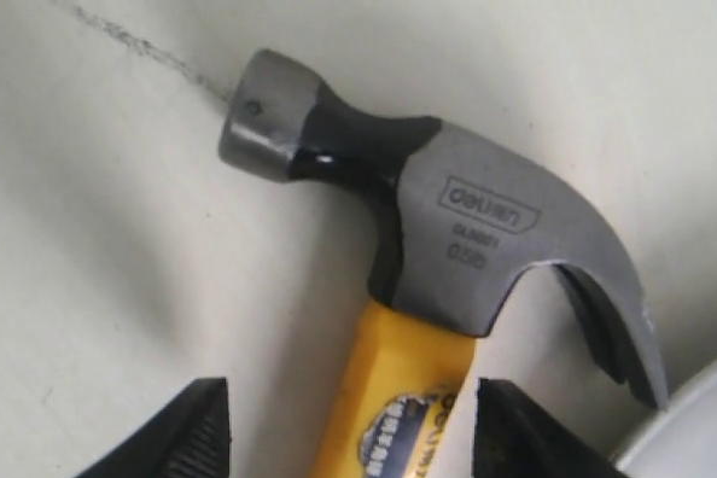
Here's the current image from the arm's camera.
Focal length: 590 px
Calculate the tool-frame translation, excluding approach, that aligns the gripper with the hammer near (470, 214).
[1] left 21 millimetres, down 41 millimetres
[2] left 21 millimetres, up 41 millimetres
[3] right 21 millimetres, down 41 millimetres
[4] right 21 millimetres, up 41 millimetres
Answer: 4
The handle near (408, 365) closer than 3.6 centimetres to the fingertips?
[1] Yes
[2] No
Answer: 1
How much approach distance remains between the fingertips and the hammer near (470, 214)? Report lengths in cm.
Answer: 0.9 centimetres
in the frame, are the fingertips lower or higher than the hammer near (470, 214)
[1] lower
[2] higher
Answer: 1
